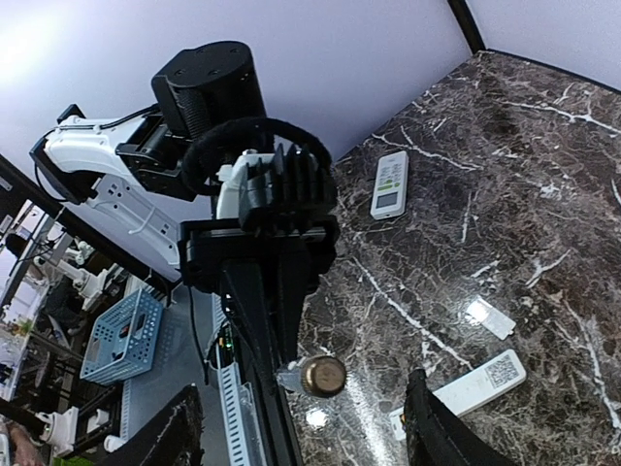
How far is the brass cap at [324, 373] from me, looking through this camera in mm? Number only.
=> 91
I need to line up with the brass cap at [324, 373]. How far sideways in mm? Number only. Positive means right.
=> 6
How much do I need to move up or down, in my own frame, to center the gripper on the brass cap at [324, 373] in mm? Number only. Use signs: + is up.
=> 11
